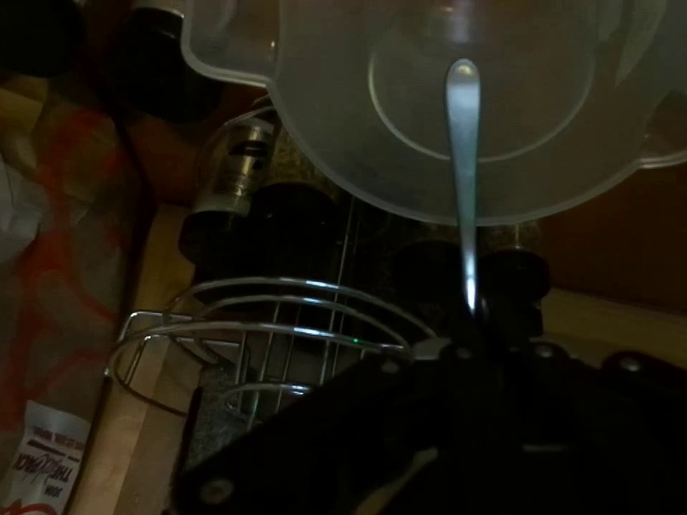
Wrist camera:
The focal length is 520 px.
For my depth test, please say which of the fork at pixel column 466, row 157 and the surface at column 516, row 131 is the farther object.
The surface at column 516, row 131 is deeper.

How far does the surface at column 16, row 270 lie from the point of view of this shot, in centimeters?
27.4 centimeters from the camera.

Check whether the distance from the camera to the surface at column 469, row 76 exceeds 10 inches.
no

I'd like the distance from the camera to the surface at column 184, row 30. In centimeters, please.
About 16.8 centimeters from the camera.

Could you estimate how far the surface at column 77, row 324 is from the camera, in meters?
Its depth is about 0.311 meters.

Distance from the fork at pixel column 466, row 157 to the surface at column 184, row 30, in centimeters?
Somewhere around 9.7 centimeters.

